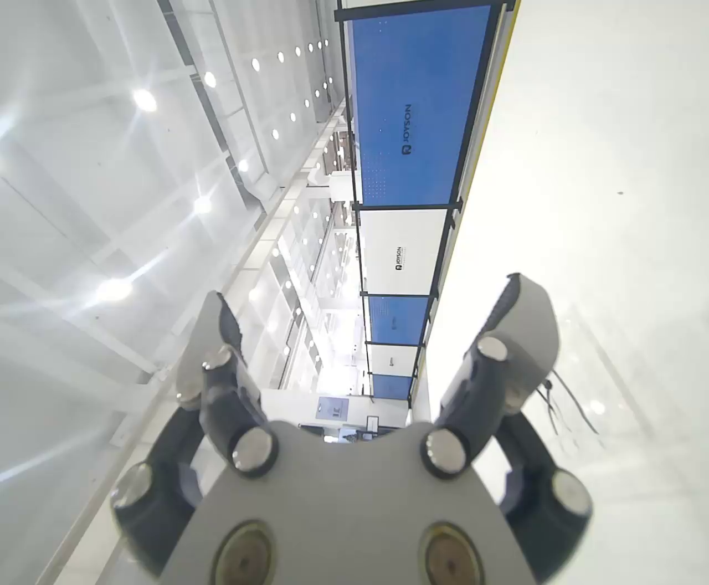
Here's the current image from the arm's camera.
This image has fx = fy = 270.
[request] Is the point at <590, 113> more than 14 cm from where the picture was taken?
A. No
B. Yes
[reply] B
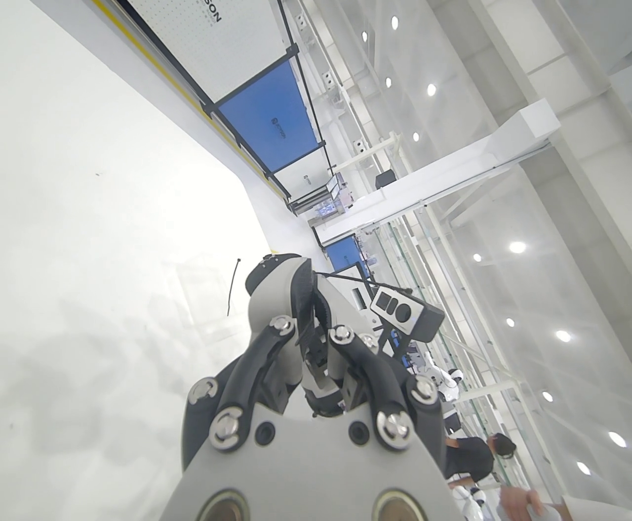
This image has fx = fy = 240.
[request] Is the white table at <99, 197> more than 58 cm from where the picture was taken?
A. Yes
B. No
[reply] B
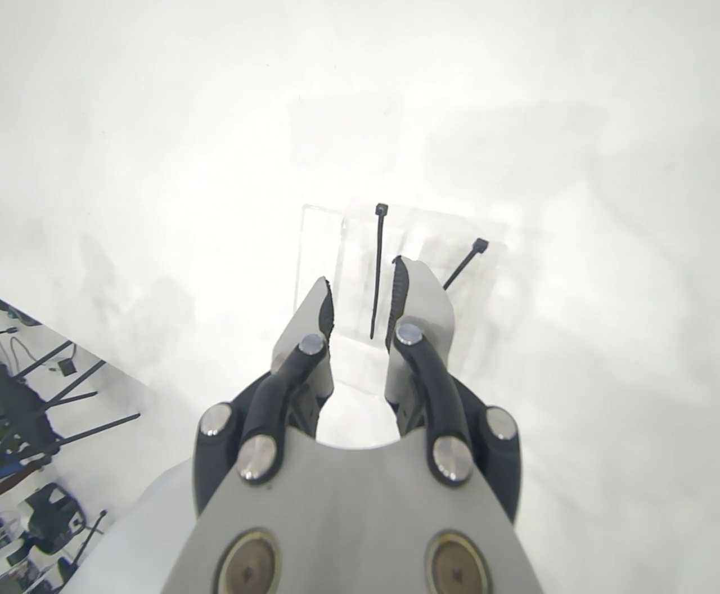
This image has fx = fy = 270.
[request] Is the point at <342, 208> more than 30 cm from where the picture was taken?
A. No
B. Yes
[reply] A
